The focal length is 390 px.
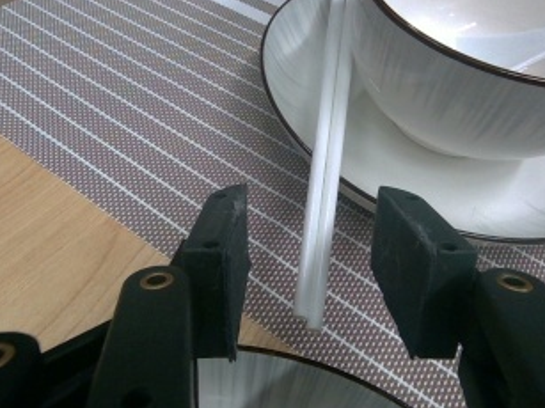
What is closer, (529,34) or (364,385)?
(364,385)

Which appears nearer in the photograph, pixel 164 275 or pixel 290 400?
pixel 164 275

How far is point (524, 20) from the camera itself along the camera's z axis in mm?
172

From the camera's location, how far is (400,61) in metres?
0.13

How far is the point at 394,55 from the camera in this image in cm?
12.7

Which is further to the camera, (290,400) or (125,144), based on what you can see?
(125,144)

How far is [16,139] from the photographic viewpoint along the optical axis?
0.18 metres

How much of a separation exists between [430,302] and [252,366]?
0.154ft

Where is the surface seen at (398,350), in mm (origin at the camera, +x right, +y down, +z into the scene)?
(45, 52, 136)

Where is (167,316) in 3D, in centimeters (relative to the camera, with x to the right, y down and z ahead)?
(-1.7, 1.8, 6.3)

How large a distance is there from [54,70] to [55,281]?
124mm

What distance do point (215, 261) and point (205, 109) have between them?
138mm

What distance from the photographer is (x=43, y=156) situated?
0.17 m

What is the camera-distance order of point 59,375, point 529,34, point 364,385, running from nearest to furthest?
point 59,375, point 364,385, point 529,34

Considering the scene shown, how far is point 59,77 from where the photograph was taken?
0.668ft

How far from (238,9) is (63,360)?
238mm

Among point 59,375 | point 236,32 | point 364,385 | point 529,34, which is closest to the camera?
point 59,375

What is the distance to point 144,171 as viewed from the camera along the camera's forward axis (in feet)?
0.57

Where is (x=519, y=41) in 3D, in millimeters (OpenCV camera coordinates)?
(102, -67, 158)

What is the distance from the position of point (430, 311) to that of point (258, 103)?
0.15 metres

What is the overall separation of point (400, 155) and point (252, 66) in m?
0.10

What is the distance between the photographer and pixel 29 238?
0.498 ft

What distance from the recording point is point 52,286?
0.14 meters
